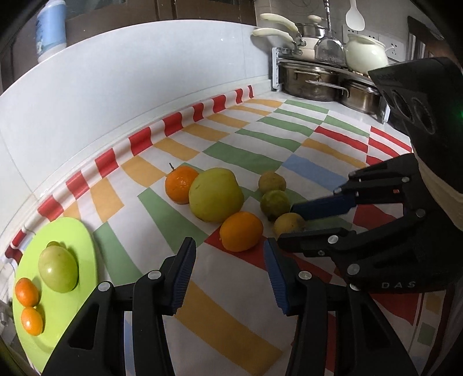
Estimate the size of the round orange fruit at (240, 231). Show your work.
Actual size ≈ 3.5 cm
Opposite edges: (221, 241), (261, 221)
Apparent size = √((261 − 221)² + (241 − 221)²) = 45 px
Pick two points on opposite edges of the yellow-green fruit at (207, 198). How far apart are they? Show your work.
Actual size ≈ 4.5 cm
Opposite edges: (190, 207), (238, 185)
Apparent size = √((238 − 190)² + (207 − 185)²) = 53 px
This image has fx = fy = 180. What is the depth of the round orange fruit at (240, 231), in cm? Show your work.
Depth = focal length × actual size / apparent size = 180 × 3.5 / 45 = 14.0 cm
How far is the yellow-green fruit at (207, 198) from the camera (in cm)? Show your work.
Depth = focal length × actual size / apparent size = 180 × 4.5 / 53 = 15.3 cm
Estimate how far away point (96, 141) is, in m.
0.230
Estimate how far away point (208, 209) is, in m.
0.143
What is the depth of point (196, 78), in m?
0.328
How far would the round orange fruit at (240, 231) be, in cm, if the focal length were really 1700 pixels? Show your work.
Depth = focal length × actual size / apparent size = 1700 × 3.5 / 45 = 132.2 cm
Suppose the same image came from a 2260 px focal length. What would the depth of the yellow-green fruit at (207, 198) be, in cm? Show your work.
Depth = focal length × actual size / apparent size = 2260 × 4.5 / 53 = 191.9 cm
